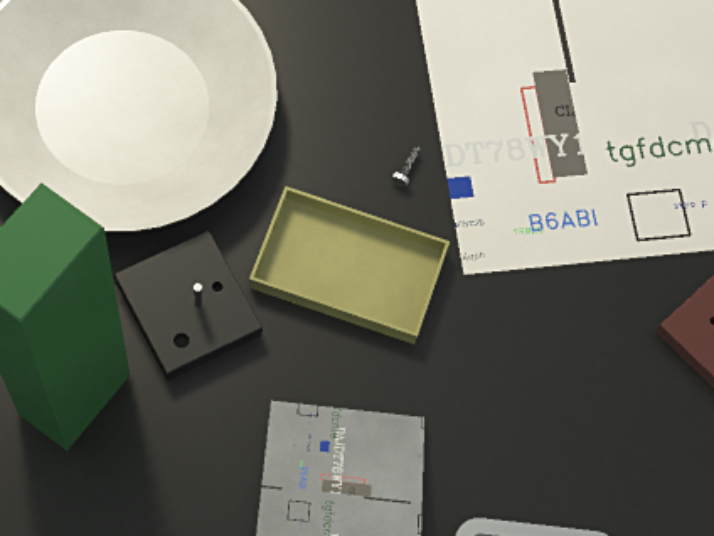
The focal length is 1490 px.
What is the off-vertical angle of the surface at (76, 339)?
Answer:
~0 degrees
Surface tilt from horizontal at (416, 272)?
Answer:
~0 degrees
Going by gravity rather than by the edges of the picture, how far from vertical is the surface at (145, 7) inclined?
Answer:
~61 degrees
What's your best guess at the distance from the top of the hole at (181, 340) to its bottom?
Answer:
~0.7 cm
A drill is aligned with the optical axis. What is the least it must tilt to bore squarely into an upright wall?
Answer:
~67 degrees
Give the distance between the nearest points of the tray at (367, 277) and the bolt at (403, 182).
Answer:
~2.8 cm
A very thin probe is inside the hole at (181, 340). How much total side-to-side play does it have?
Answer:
~0.9 cm
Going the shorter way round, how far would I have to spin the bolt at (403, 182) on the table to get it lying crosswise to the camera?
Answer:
~64 degrees
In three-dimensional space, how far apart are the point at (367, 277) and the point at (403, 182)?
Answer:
~5.9 cm
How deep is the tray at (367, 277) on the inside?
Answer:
~1.1 cm
